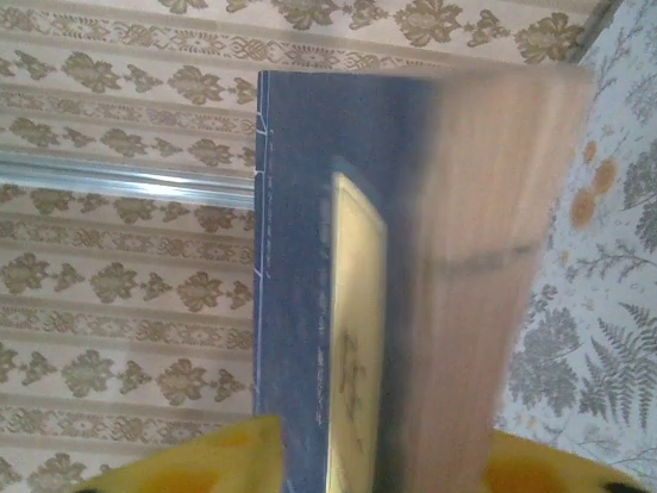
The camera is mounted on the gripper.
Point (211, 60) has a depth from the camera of 22.9 in.
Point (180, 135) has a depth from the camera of 28.0 in.
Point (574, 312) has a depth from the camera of 17.3 in.
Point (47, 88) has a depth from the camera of 25.3 in.
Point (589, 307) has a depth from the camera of 16.3 in.
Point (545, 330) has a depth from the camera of 19.2 in.
